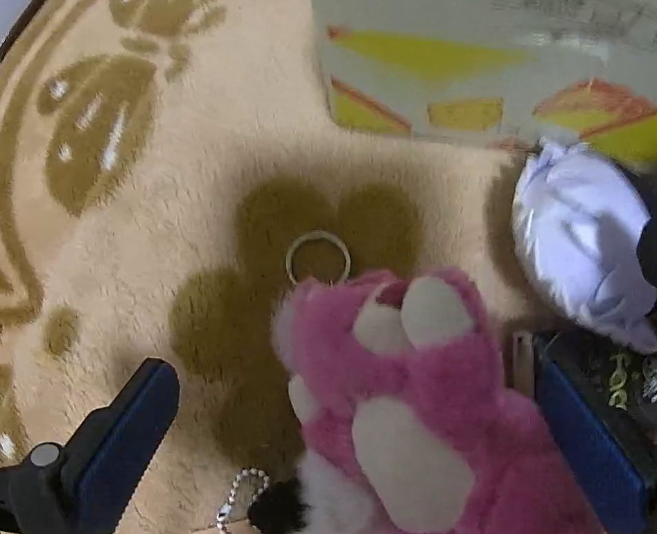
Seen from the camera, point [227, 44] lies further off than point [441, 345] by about 9 cm.
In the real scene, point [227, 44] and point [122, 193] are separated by 9 cm, point to point.
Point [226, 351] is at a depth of 16 cm.
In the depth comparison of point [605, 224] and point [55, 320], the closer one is point [605, 224].
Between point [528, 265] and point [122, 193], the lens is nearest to point [528, 265].
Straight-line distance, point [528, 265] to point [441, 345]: 5 cm.
